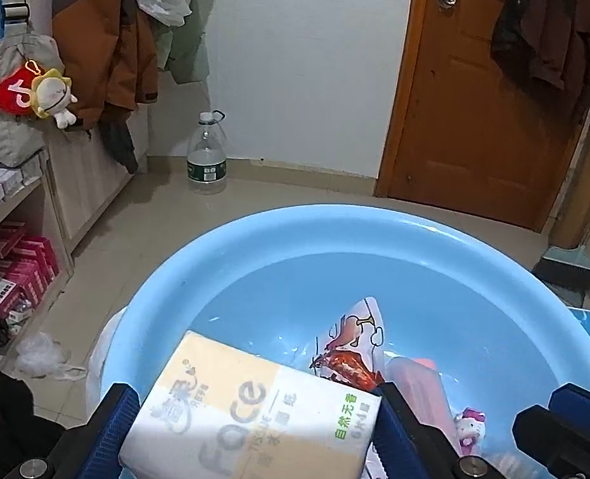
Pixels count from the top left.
Q: Hey, which is nearer the camera, the white snack packet at (x=349, y=338) or the tissue pack at (x=254, y=443)?
A: tissue pack
Q: Hey, which is nearer the camera, point (x=319, y=75) or the blue basin at (x=381, y=243)?
A: blue basin at (x=381, y=243)
Q: Hey, which is nearer the camera, point (x=362, y=151) or point (x=454, y=33)?
A: point (x=454, y=33)
